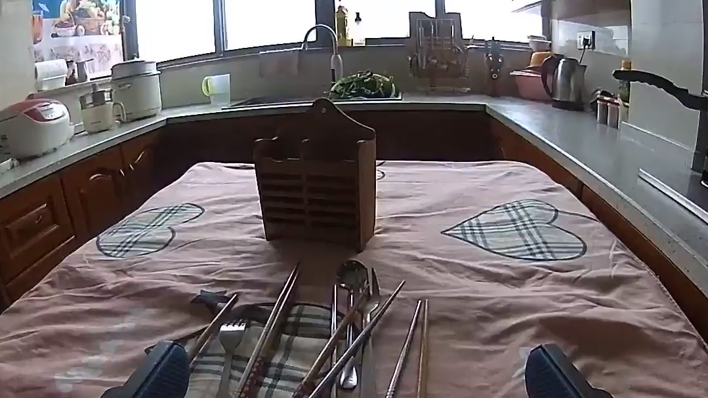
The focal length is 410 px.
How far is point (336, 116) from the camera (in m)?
0.52
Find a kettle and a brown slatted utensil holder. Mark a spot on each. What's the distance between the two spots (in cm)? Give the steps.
Kettle: pixel (563, 75), depth ~ 145.2 cm
Brown slatted utensil holder: pixel (315, 172), depth ~ 49.3 cm
Gap across the image ~ 108.8 cm
Depth gap = 145.2 - 49.3 = 95.9 cm
Total distance = sqrt(gap across the image**2 + depth gap**2) = sqrt(108.8**2 + 95.9**2) = 145.0 cm
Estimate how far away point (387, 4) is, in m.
2.08
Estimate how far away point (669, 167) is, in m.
0.66
